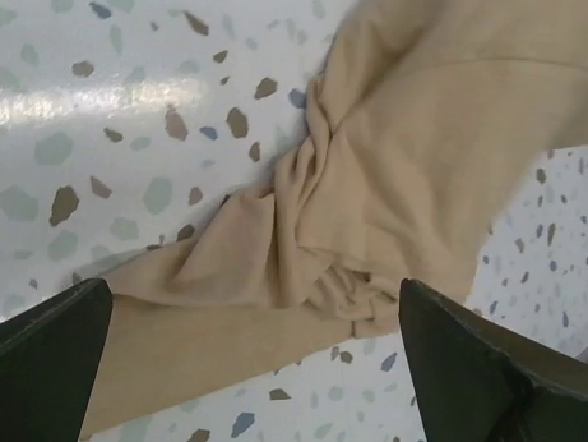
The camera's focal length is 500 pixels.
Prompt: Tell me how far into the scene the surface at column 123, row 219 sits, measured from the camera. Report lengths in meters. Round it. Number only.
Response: 0.26

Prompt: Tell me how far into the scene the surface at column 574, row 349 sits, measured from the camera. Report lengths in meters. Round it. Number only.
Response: 0.60

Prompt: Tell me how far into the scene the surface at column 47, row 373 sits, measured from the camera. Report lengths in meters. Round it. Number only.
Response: 0.11

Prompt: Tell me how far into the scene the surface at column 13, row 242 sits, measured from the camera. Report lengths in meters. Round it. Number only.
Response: 0.23

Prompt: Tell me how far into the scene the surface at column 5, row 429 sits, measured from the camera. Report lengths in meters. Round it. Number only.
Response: 0.09

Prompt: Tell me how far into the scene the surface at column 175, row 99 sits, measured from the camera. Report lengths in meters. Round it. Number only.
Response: 0.27

